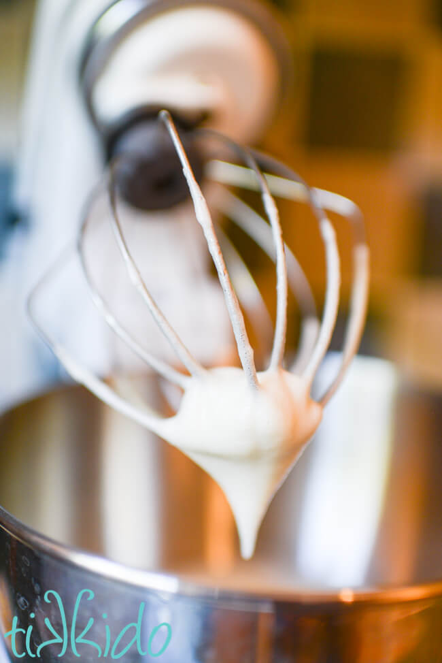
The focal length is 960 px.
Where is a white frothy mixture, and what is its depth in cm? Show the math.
Location: (244, 436)
Endpoints: (241, 369), (248, 557)
Size in the image = √((248 − 241)² + (557 − 369)²) = 188 px
True size ≈ 6.0 cm
Distance from the camera = focal length × true size ÷ size in the image = 960 × 6.0 ÷ 188 = 30.6 cm
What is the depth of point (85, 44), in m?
0.393
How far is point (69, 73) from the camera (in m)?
0.411
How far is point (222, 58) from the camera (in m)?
0.391
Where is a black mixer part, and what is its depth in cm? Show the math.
Location: (151, 160)
Endpoints: (131, 113), (171, 207)
Size in the image = √((171 − 131)² + (207 − 113)²) = 102 px
True size ≈ 4.0 cm
Distance from the camera = focal length × true size ÷ size in the image = 960 × 4.0 ÷ 102 = 37.6 cm
